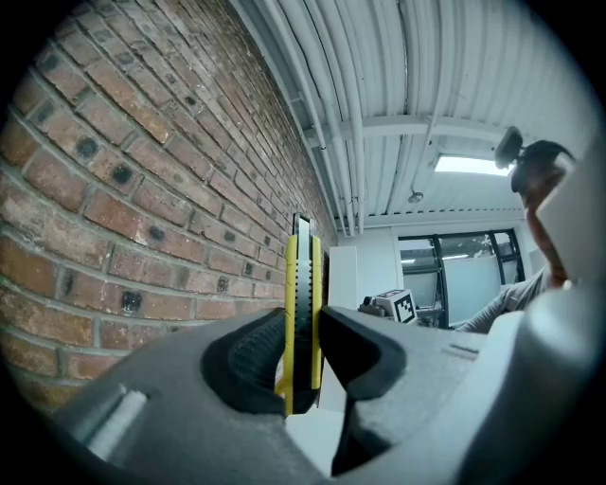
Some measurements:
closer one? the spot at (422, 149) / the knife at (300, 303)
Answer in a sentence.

Of the spot at (422, 149) and the knife at (300, 303), the one in front from the camera's view is the knife at (300, 303).

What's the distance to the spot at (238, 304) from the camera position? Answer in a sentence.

The range from the camera to the spot at (238, 304) is 35.8 centimeters.

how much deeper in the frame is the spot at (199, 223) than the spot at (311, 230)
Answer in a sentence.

How much farther the spot at (199, 223) is than the spot at (311, 230) from the camera: 14.7 centimeters.

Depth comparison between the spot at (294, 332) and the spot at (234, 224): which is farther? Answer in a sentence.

Of the spot at (294, 332) and the spot at (234, 224), the one farther from the camera is the spot at (234, 224).

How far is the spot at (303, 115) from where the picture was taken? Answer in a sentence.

Seen from the camera, the spot at (303, 115) lies at a depth of 105.2 centimeters.

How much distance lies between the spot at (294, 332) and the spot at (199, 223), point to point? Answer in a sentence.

The vector from the spot at (294, 332) to the spot at (199, 223) has a length of 29.5 centimeters.

